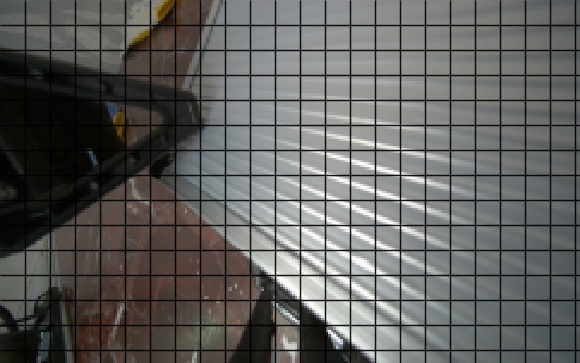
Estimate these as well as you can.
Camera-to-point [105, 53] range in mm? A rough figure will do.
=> 489 millimetres
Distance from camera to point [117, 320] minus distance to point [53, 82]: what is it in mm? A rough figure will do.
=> 162 millimetres
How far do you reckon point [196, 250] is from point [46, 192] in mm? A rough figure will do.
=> 115 millimetres
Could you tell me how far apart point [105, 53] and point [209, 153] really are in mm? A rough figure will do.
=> 628 millimetres
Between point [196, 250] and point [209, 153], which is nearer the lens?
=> point [209, 153]
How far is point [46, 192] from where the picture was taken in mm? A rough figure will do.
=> 74 millimetres
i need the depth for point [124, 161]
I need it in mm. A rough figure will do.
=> 81 millimetres
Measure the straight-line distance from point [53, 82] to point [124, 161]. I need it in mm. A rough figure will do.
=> 30 millimetres
